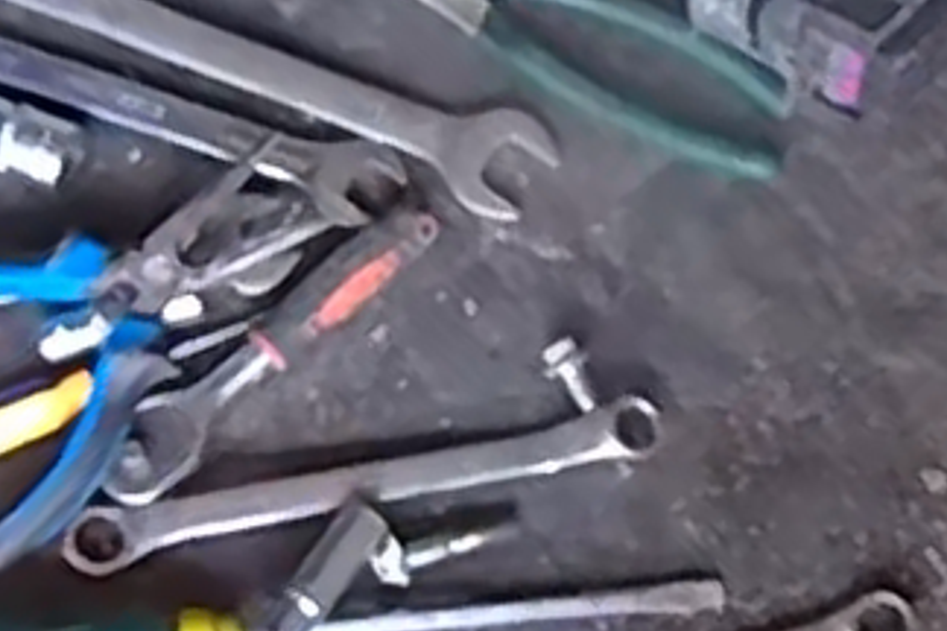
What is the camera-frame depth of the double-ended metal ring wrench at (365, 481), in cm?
56.4
